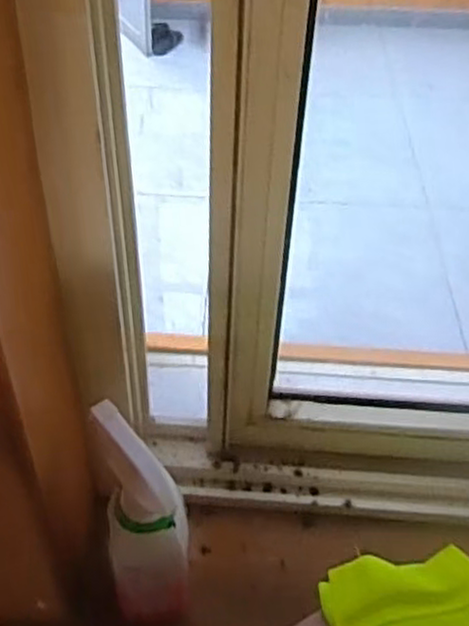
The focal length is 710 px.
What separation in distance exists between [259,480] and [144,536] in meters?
0.205

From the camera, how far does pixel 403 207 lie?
110.86 inches

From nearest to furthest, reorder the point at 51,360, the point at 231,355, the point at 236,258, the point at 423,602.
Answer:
the point at 423,602
the point at 51,360
the point at 236,258
the point at 231,355

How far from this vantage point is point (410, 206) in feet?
9.125

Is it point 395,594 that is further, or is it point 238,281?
point 238,281

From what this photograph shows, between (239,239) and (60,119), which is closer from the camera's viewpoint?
(60,119)

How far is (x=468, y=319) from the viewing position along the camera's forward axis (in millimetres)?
2355

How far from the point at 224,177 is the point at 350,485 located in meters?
0.378

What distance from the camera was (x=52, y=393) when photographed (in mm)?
504

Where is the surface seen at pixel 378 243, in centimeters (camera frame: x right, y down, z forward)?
(56.5, -28.2, 279.1)

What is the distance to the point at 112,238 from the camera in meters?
0.464

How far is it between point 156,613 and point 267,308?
10.98 inches

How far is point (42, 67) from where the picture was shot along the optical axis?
368 millimetres

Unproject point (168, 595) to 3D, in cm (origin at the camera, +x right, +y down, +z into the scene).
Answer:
(-5.7, 23.9, 62.6)

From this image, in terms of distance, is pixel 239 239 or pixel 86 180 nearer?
pixel 86 180

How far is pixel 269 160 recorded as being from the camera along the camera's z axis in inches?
19.01

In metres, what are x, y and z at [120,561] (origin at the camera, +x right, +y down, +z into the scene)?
(-0.088, 0.187, 0.553)

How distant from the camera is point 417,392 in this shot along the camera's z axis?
740 mm

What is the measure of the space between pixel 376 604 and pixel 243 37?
1.031 feet

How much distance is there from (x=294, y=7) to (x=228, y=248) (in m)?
0.192

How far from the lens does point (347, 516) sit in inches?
27.36

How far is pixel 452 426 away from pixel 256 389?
7.80 inches

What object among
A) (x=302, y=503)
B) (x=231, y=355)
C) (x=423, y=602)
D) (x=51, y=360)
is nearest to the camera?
(x=423, y=602)
